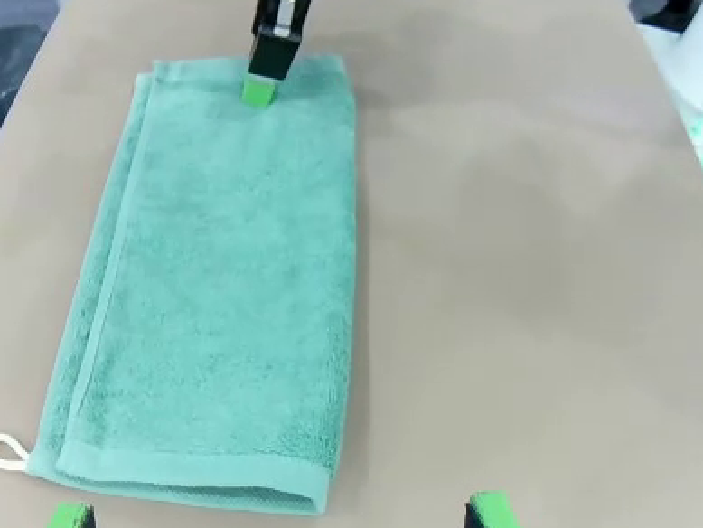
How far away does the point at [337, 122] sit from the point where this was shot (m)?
0.498 m

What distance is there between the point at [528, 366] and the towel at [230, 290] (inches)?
7.6 in

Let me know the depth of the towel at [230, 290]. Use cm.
40.6 cm

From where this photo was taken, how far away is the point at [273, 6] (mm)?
407 mm

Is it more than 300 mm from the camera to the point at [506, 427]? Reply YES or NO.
YES

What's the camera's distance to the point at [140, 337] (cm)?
38.1 cm

